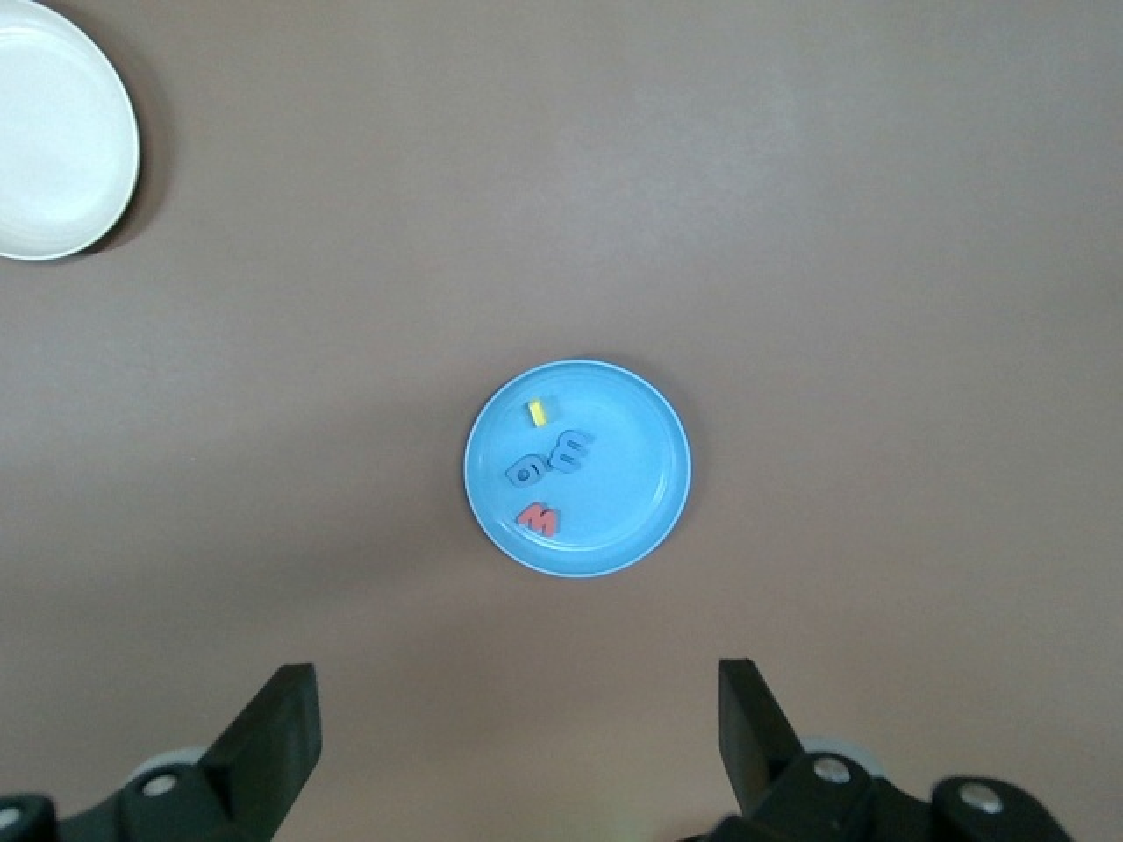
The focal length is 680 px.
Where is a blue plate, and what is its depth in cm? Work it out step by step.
Pixel: (579, 451)
Opposite edges: (465, 468), (690, 468)
Size in pixels = 690 - 465 = 225 px
Real size ~ 19.7 cm
Distance from the camera = focal length * real size / size in pixels = 680 * 19.7 / 225 = 59.5 cm
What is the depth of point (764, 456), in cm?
61.3
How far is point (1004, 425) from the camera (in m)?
0.604
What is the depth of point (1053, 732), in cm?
66.8
